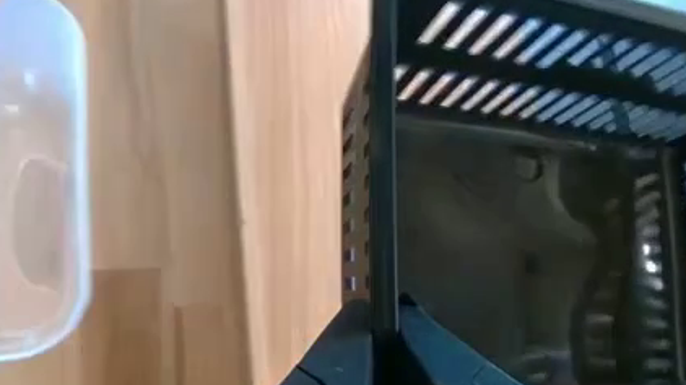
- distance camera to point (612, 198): 20.2 centimeters
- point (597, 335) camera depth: 18.8 centimeters
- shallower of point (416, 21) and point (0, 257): point (416, 21)
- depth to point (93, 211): 26.5 centimeters
